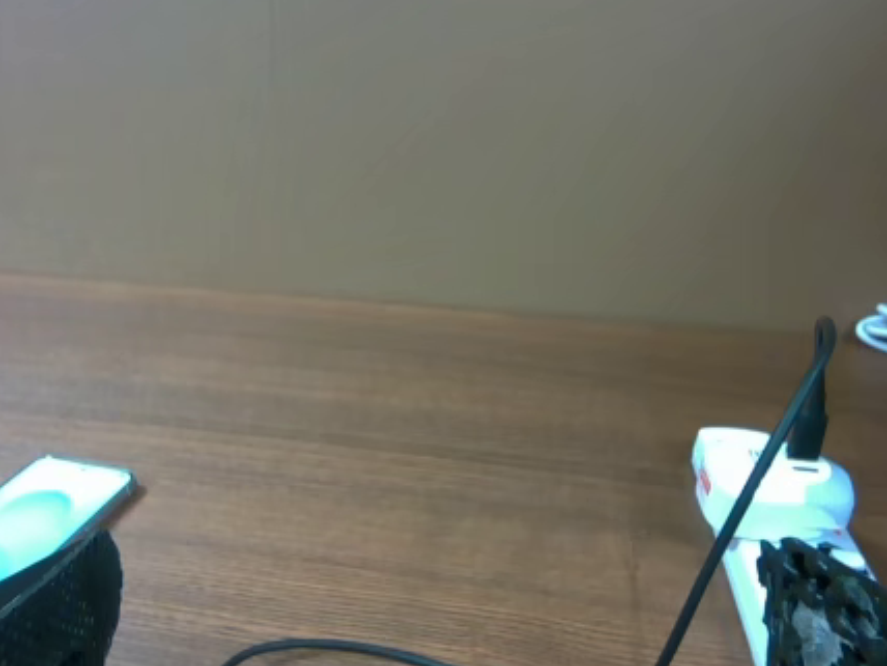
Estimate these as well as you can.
Right now, the phone is 34.7 centimetres from the gripper tips.
